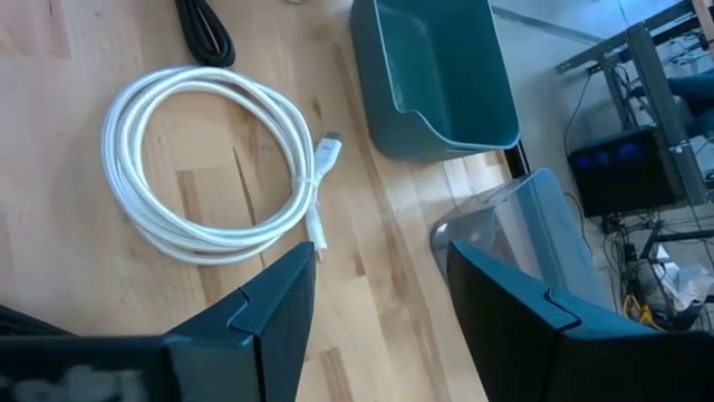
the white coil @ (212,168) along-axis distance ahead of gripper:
15.8 centimeters.
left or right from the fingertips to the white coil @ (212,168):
Left.
